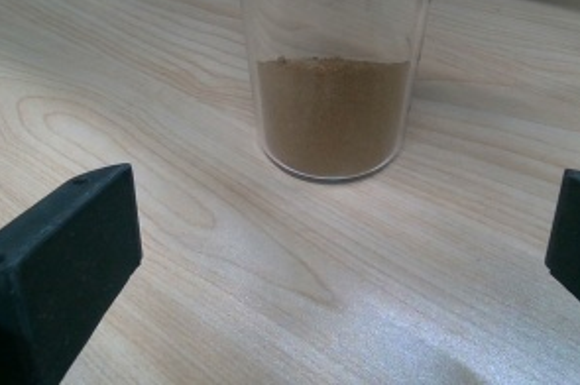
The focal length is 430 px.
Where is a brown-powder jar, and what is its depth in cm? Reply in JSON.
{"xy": [337, 61], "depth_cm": 10.1}
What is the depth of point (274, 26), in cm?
9.9
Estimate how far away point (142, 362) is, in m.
0.095
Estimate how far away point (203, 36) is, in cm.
19.3
